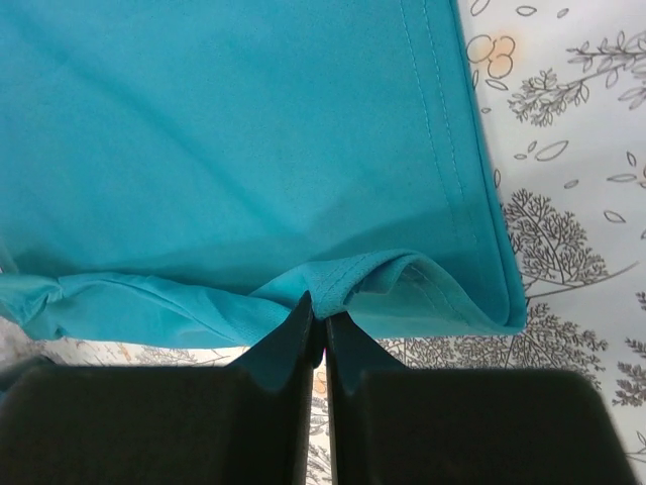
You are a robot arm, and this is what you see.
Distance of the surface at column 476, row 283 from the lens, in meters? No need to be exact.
The surface at column 476, row 283 sits about 0.17m away.
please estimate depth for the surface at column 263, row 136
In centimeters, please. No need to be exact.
Around 20cm.
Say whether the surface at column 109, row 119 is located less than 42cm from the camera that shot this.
yep
